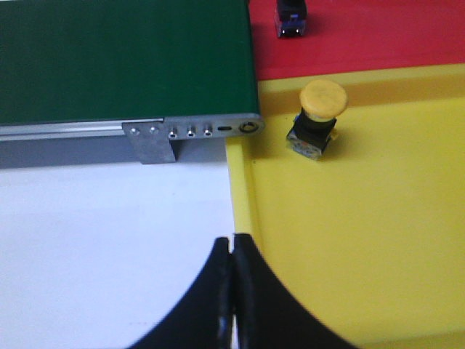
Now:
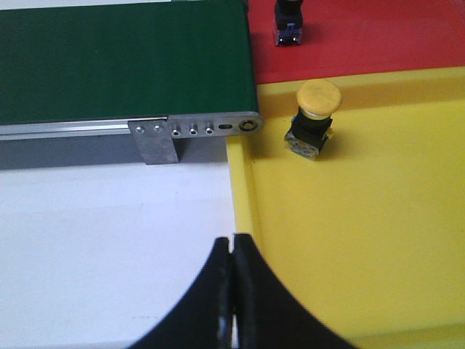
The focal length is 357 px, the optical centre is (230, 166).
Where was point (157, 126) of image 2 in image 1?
[153, 128]
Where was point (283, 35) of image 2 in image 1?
[286, 27]
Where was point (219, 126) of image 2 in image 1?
[218, 128]
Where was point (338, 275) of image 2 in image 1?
[339, 281]
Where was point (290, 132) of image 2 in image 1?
[292, 132]
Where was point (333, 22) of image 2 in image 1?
[337, 12]
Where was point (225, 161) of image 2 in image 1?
[224, 160]
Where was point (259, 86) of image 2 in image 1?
[259, 82]
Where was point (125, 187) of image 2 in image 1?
[121, 188]
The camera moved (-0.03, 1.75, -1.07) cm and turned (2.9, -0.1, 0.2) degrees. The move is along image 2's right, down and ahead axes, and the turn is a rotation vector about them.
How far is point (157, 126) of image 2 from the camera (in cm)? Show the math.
Match in image 1: (153, 128)
Lens distortion: small
Corrected for the turn = (153, 128) rotated by (-2.9, 0.1, -0.2) degrees = (154, 146)
Shift in y = 146 − 126 = 20 px
Pixels from centre = 146 − 166 = -20 px
Depth = (focal length × move down − pixels from centre × move ahead) / shift = (357 × 1.75 − (-20) × (-1.07)) / 20 = (624.75 − 21.4) / 20 = 603.35 / 20 = 30.2 cm
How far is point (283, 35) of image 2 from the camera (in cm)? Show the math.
Match in image 1: (286, 27)
Lens distortion: small
Corrected for the turn = (286, 27) rotated by (-2.9, 0.1, -0.2) degrees = (285, 47)
Shift in y = 47 − 35 = 12 px
Pixels from centre = 47 − 166 = -119 px
Depth = (focal length × move down − pixels from centre × move ahead) / shift = (357 × 1.75 − (-119) × (-1.07)) / 12 = (624.75 − 127.33) / 12 = 497.42 / 12 = 41.5 cm
